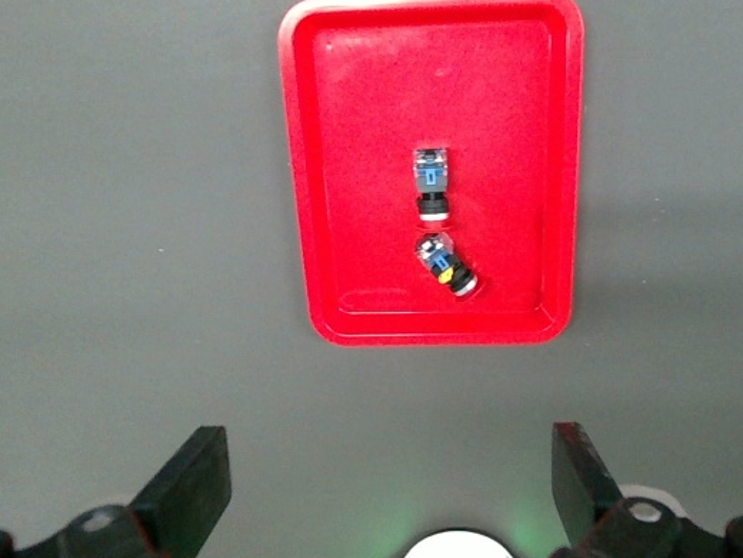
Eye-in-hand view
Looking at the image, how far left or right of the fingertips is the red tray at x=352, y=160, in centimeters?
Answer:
Just about 6.4 cm left.
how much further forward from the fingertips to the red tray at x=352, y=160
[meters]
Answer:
The red tray at x=352, y=160: 0.389 m.
